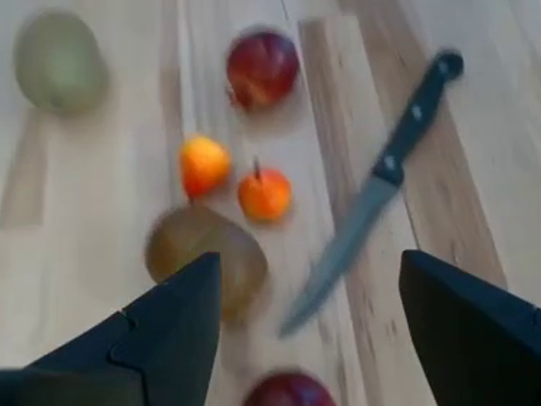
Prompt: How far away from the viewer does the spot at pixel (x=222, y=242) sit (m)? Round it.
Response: That's 0.24m.

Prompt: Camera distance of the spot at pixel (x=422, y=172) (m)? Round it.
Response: 0.29m, roughly.

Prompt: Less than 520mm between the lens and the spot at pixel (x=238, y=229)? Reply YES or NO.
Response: YES

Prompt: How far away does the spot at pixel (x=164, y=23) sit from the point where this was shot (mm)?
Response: Its depth is about 353mm.

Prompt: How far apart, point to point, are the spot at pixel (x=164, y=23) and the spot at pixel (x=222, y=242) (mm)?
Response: Best guess: 202mm.

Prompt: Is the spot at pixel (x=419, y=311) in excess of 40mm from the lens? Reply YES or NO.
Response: YES

